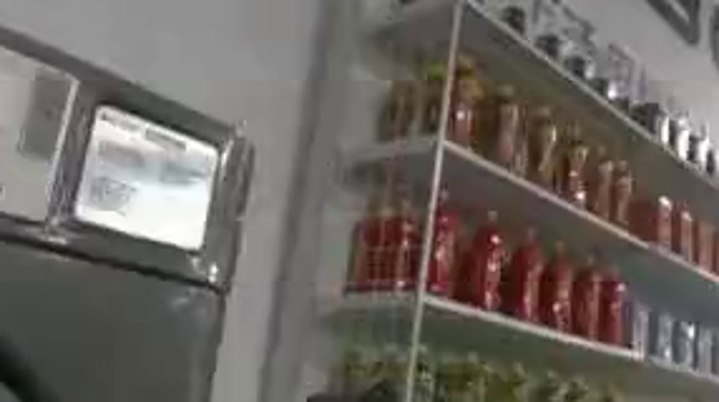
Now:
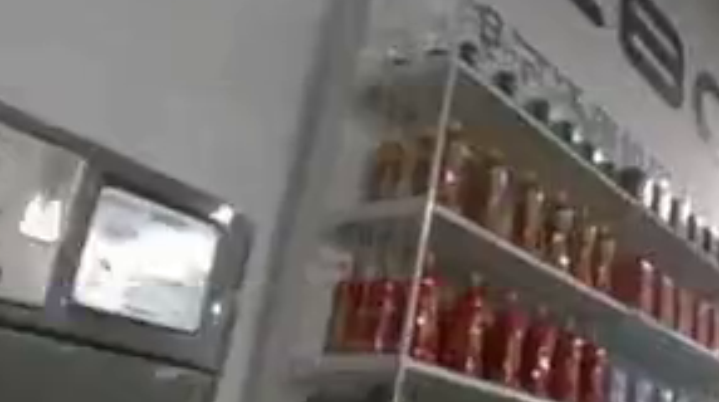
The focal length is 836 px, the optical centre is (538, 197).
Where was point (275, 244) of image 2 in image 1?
[292, 187]
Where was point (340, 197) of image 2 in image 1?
[353, 137]
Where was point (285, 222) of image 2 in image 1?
[300, 164]
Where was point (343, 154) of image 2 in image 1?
[354, 95]
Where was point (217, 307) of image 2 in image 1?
[221, 226]
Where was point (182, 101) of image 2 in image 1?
[192, 48]
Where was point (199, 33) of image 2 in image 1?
out of view
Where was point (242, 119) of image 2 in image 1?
[253, 64]
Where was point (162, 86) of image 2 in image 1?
[171, 33]
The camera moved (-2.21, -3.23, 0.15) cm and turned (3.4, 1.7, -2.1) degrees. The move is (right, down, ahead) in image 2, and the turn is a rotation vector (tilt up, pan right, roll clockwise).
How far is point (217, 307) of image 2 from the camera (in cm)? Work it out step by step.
Match in image 1: (221, 226)
Lens distortion: small
Corrected for the turn = (221, 226) rotated by (-3.4, -1.7, 2.1) degrees = (189, 264)
Shift in y = 264 - 307 = -43 px
Pixels from centre = 264 - 197 = 67 px
Depth = (focal length * move down - pixels from centre * move ahead) / shift = (836 * (-3.23) - 67 * 0.15) / (-43) = (-2700.28 - 10.05) / (-43) = -2710.33 / (-43) = 63.0 cm
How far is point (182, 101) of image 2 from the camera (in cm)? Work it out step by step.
Match in image 1: (192, 48)
Lens distortion: small
Corrected for the turn = (192, 48) rotated by (-3.4, -1.7, 2.1) degrees = (171, 84)
Shift in y = 84 - 101 = -17 px
Pixels from centre = 84 - 197 = -113 px
Depth = (focal length * move down - pixels from centre * move ahead) / shift = (836 * (-3.23) - (-113) * 0.15) / (-17) = (-2700.28 - (-16.95)) / (-17) = -2683.33 / (-17) = 157.8 cm
